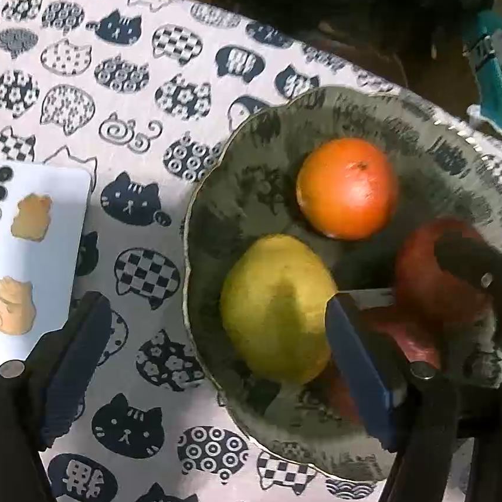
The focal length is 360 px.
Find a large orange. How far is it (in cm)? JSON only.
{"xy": [346, 183], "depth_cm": 19.7}
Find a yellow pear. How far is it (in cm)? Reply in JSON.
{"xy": [278, 288], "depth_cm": 16.0}
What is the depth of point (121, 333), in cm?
19.7
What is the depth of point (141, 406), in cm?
17.9
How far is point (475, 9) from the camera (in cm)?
39.8
